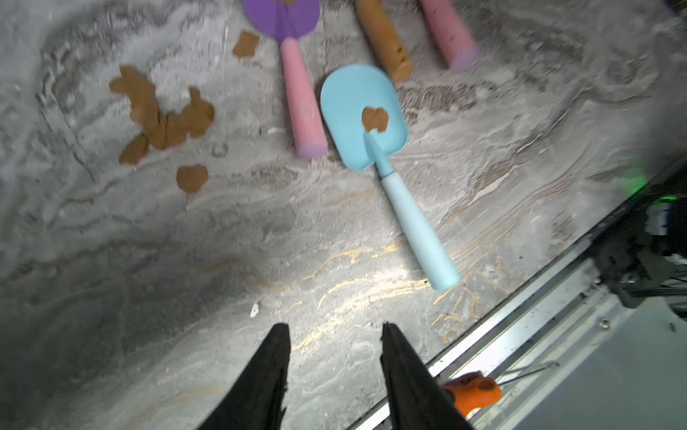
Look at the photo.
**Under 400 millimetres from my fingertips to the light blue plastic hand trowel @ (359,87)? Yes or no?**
Yes

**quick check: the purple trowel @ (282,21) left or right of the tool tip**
Left

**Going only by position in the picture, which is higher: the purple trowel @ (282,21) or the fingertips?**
The purple trowel @ (282,21)

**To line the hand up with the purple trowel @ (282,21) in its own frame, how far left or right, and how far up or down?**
Left: 2.0 inches and up: 5.0 inches

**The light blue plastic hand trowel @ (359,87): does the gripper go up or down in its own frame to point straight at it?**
Up

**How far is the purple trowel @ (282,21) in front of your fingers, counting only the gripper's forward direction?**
~8.1 inches

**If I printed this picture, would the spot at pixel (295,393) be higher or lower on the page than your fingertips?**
Lower

